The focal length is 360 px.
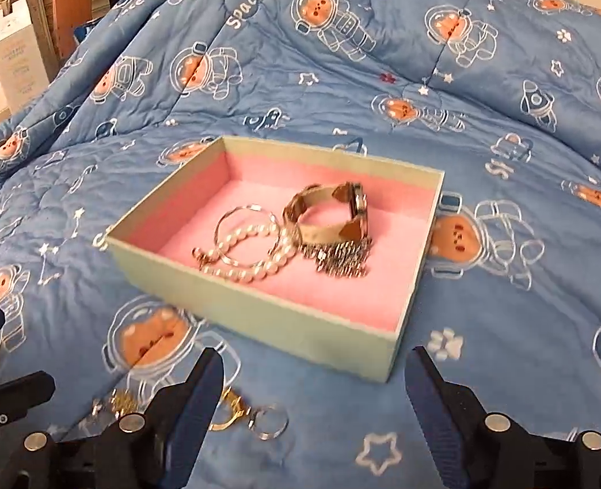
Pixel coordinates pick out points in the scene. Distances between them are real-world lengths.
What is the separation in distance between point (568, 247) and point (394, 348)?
0.585 ft

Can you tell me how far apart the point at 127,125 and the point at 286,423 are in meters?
0.475

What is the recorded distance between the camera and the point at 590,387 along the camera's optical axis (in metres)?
0.148

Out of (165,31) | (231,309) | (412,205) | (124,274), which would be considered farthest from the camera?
(165,31)

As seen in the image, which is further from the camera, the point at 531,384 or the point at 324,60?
the point at 324,60

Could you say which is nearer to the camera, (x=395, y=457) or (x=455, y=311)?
(x=395, y=457)

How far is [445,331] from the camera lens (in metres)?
0.195

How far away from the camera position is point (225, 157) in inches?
12.79

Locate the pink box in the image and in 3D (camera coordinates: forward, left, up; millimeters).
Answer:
(267, 318), at (182, 17, -38)

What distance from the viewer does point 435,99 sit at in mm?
428

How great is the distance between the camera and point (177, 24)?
0.419 meters

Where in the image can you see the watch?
[334,220]

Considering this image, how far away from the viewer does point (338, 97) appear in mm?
440

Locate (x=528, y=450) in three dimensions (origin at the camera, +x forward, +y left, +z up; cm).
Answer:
(5.7, -5.0, -4.5)

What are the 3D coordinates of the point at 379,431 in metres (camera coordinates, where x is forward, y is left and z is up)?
(0.157, -0.039, -0.093)

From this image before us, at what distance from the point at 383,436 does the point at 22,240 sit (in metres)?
0.394

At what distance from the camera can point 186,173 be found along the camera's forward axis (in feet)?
0.924

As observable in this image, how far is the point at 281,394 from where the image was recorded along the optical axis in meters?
0.180

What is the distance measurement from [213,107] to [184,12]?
0.161 metres
